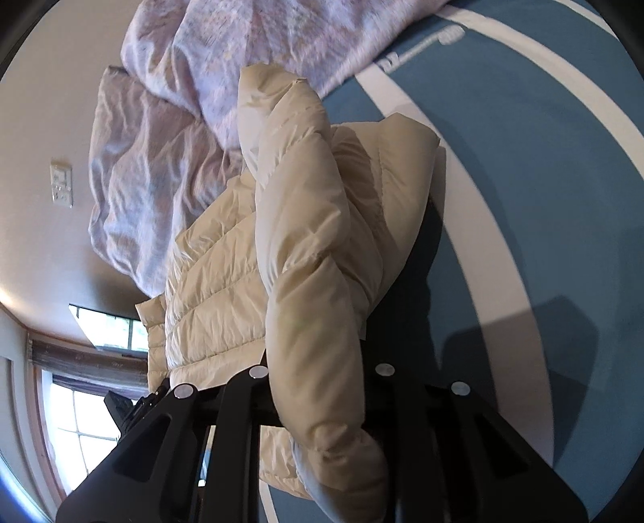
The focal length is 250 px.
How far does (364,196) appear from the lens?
0.369 ft

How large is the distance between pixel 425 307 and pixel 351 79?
259 millimetres

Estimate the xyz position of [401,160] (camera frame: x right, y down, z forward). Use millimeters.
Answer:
(41, -51, 116)

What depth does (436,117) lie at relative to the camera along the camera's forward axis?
153 millimetres

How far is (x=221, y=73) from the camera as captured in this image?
22.7 cm

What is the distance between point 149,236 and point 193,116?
30.9 centimetres

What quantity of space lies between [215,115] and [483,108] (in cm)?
34.4

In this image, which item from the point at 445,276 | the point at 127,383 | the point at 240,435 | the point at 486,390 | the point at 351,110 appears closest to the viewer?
the point at 240,435

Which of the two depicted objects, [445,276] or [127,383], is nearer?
[445,276]

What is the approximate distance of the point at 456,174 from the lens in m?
0.140

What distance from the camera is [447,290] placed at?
0.136m

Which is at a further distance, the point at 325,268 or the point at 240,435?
the point at 325,268

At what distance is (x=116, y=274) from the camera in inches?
32.46

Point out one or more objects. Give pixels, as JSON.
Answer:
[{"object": "wall switch plate", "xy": [60, 183]}, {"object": "window", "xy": [81, 406]}]

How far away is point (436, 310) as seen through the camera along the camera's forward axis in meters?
0.138

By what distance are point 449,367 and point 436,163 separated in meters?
0.134

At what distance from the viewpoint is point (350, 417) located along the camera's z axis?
0.199ft

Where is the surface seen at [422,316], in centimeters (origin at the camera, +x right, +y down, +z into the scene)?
(6.3, 3.5, 14.4)
